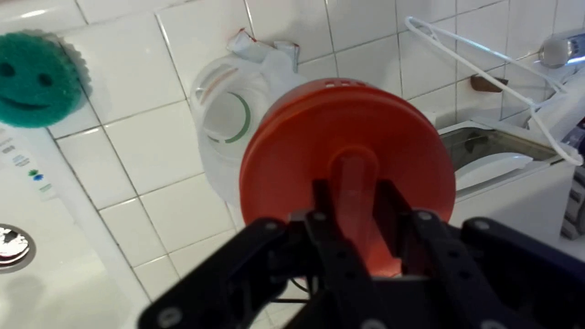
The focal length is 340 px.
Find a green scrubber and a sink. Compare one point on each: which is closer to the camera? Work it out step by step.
Green scrubber: pixel (36, 79), depth ≈ 35.7 cm
Sink: pixel (69, 256), depth ≈ 67.8 cm
Compare the depths: 35.7 < 67.8
Closer: green scrubber
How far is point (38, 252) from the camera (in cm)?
65.9
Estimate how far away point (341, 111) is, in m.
0.16
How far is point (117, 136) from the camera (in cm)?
43.9
